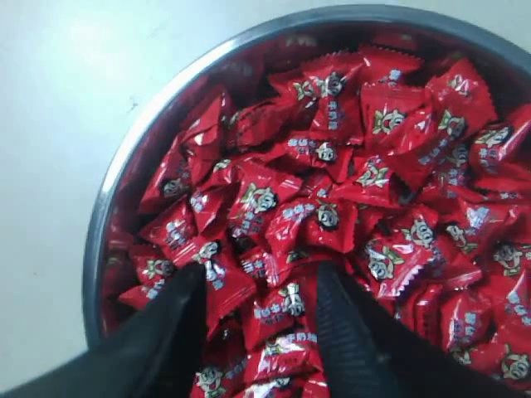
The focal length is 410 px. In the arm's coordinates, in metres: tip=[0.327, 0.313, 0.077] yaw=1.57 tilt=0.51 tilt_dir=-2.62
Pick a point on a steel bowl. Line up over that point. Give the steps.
Steel bowl: at (342, 26)
Spot straight below the gripper: (299, 264)
Offset right in the image: about 0.019 m
Offset up in the image: about 0.105 m
Image right, in the arm's axes = (cos(yaw), sin(yaw)) = (cos(1.57), sin(1.57)) = (0.001, 1.000)
Image up, in the arm's axes = (-sin(yaw), cos(yaw)) = (-1.000, 0.001)
Move = offset right * image right + offset up * image up = 0.019 * (0.001, 1.000) + 0.105 * (-1.000, 0.001) = (-0.105, 0.019) m
Target = tip + move = (0.327, 0.313) + (-0.105, 0.019) = (0.222, 0.332) m
Distance to move = sqrt((-0.105)^2 + 0.019^2) = 0.107 m
Lined up already (within 0.02 m)? 0.107 >= 0.02, so no
